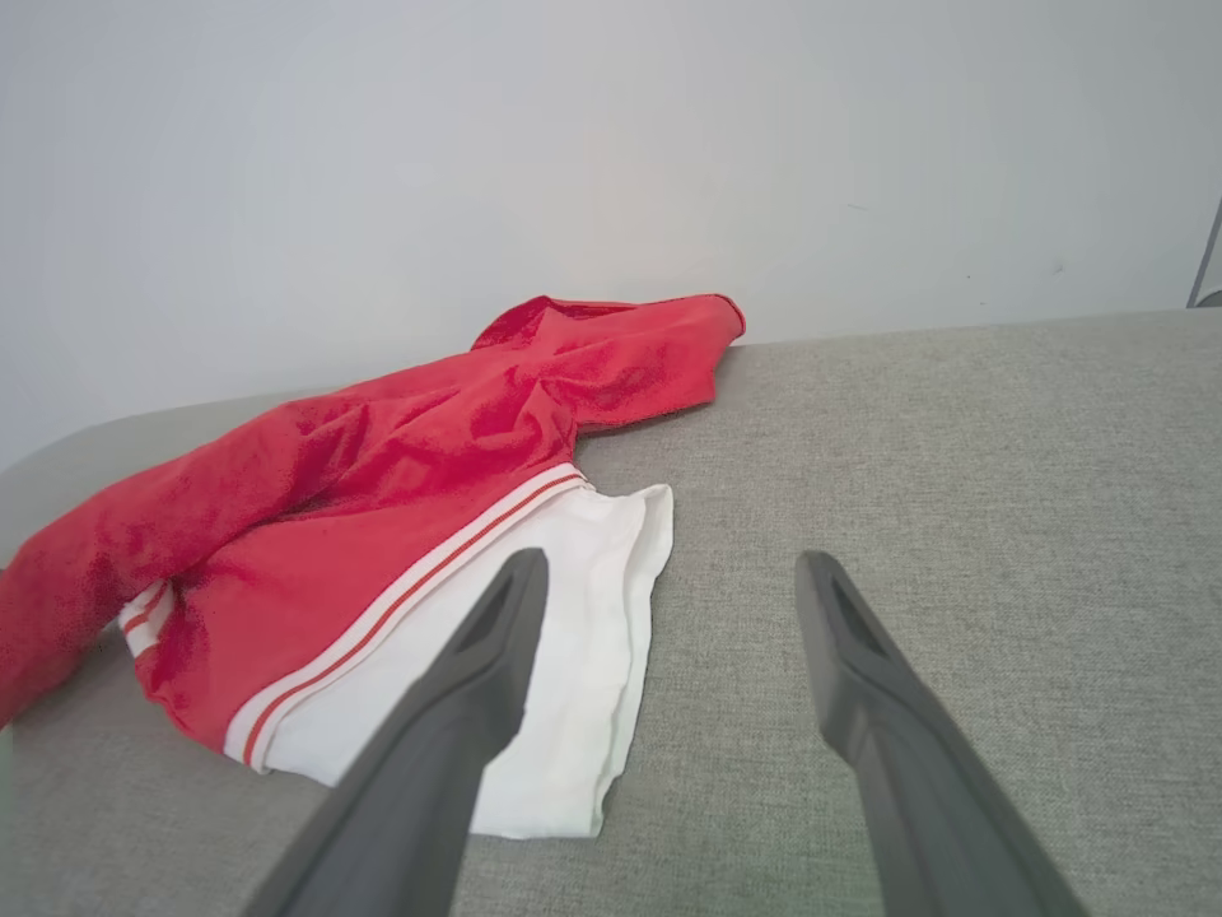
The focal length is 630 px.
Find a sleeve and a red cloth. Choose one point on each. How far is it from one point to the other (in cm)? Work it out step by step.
Sleeve: pixel (628, 371), depth ≈ 30.7 cm
Red cloth: pixel (283, 520), depth ≈ 28.2 cm
Difference across the image ≈ 17.0 cm
Depth difference = 30.7 − 28.2 = 2.5 cm
Distance = √(difference across the image² + depth difference²) = √(17.0² + 2.5²) = 17.2 cm
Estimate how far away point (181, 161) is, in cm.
50.2
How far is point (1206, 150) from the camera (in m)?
0.410
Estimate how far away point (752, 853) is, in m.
0.163
